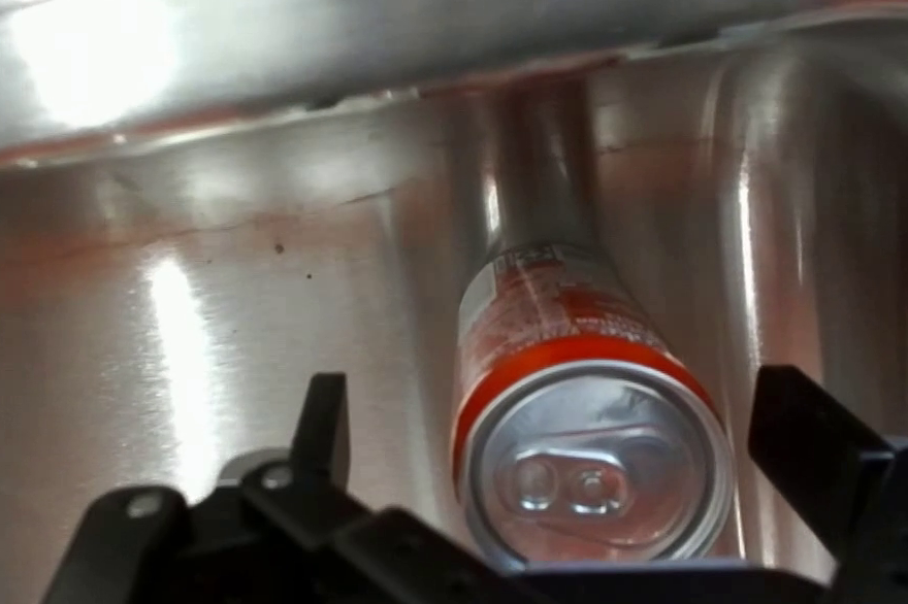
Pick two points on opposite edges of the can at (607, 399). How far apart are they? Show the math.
Physical span ≈ 4.8 cm
Opposite edges: (456, 410), (706, 392)
Span in the image = √((706 - 456)² + (410 - 392)²) = 251 px
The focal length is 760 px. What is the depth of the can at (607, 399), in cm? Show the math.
Depth = focal length × physical span / span in the image = 760 × 4.8 / 251 = 14.5 cm
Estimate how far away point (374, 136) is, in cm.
22.6
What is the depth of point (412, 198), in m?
0.233
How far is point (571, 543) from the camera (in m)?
0.152
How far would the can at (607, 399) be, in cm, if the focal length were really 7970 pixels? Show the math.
Depth = focal length × physical span / span in the image = 7970 × 4.8 / 251 = 152.4 cm
